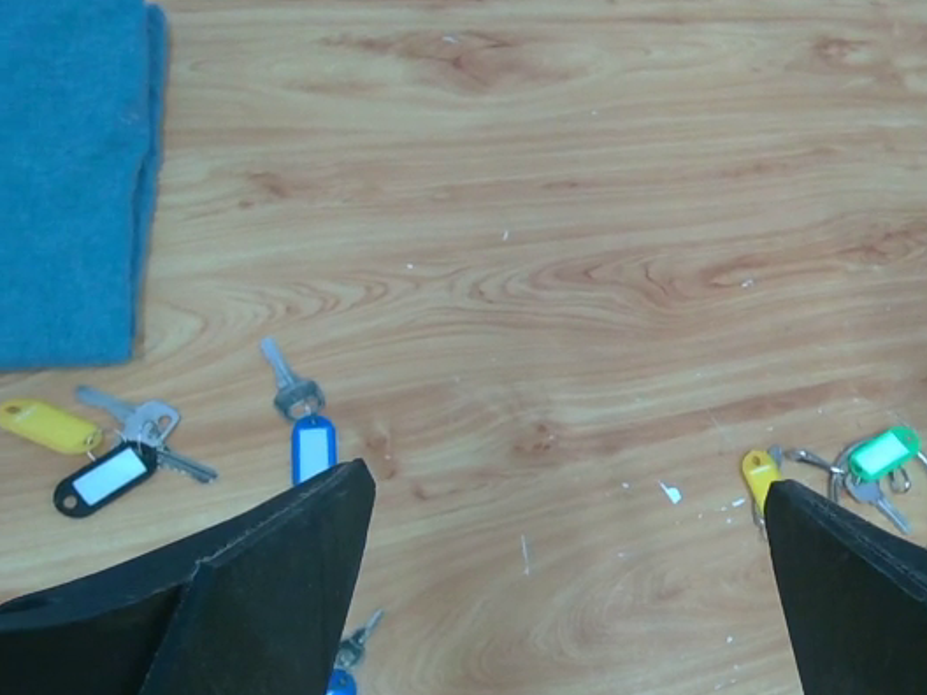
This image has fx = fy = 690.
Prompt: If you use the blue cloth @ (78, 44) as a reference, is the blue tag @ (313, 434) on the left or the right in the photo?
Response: right

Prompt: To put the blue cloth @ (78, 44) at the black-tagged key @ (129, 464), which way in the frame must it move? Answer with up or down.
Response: down

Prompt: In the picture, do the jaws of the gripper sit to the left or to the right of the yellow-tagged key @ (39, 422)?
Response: right

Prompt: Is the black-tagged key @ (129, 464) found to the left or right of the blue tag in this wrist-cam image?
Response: left

